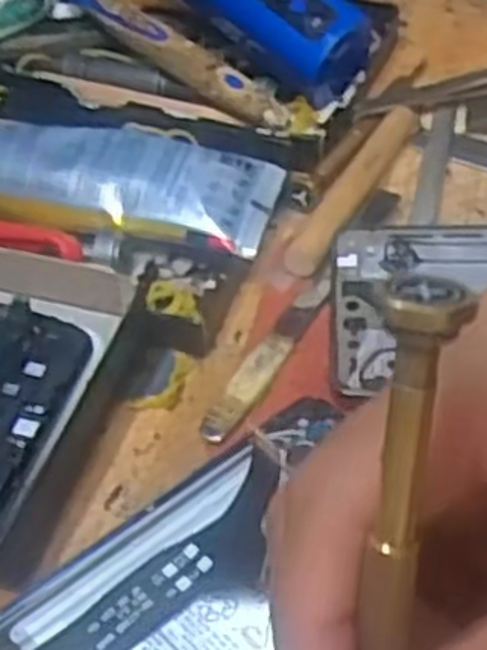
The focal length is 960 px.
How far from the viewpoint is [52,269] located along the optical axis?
30.7 centimetres

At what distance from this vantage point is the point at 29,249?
0.32 m

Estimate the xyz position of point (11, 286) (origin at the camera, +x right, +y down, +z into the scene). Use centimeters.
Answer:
(-7.1, -1.0, 31.3)

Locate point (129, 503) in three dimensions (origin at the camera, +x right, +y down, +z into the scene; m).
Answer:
(-0.032, 0.051, 0.276)

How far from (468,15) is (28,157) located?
219mm

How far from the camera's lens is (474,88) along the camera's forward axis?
0.39 meters

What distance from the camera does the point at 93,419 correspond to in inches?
11.67

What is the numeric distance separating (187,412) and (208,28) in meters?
0.20

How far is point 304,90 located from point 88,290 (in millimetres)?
140

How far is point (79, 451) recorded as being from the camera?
0.950 ft

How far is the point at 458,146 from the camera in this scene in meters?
0.38

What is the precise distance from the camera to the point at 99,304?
30.7cm

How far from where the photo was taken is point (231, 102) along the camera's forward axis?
374 millimetres

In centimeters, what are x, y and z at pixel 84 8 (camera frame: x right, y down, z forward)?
(-6.2, -12.5, 42.3)

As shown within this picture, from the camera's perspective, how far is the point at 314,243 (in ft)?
1.07
